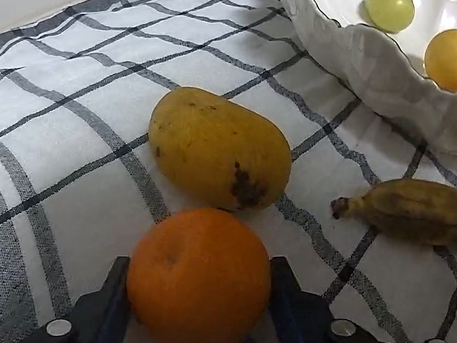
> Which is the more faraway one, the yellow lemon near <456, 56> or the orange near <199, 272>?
The yellow lemon
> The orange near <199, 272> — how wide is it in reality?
Approximately 0.044 meters
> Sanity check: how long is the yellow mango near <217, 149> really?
Approximately 0.065 meters
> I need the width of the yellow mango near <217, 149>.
Approximately 0.044 meters
